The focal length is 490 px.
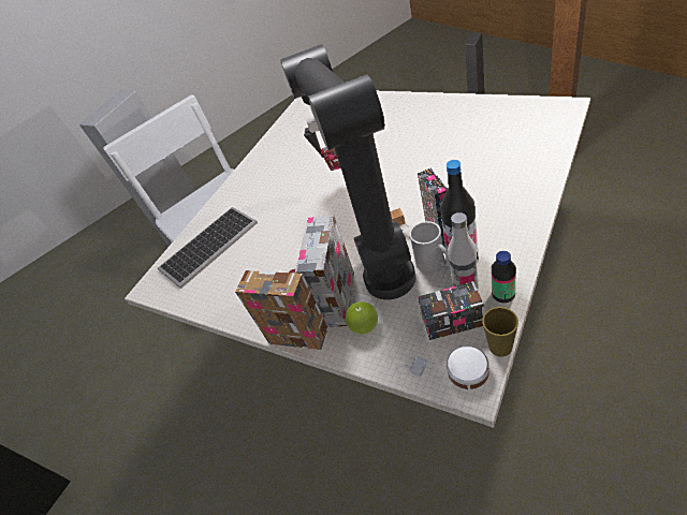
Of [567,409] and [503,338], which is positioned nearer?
[503,338]

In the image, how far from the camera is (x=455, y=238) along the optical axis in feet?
3.397

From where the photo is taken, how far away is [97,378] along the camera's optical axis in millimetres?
2278

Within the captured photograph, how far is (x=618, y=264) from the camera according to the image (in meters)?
2.010

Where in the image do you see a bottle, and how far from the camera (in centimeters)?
[462, 253], 104.8 centimeters

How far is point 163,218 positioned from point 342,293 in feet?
4.353

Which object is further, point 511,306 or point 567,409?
point 567,409

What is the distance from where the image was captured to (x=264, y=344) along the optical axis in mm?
1202

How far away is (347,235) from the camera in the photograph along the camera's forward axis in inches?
54.53

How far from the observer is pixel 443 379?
3.381ft

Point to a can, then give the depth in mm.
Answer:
(468, 367), 997 mm

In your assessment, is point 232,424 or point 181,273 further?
point 232,424

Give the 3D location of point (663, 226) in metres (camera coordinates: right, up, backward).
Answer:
(1.350, 0.129, -2.078)

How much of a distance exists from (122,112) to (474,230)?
1.790m

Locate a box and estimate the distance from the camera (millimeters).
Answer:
[282,308], 1050 millimeters

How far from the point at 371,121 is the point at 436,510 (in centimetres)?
129.7

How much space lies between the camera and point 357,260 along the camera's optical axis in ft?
4.307

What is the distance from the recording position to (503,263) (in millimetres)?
1034

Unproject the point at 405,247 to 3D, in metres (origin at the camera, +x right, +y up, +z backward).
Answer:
(0.139, 0.023, -1.111)

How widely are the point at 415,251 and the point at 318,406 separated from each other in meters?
0.978

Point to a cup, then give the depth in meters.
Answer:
[500, 325], 1.033 meters
